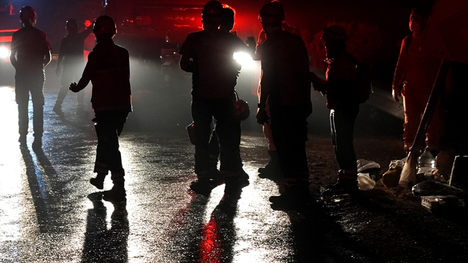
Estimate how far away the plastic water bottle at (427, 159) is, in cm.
696.9
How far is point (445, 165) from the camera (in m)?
6.773
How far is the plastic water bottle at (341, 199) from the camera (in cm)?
610.2
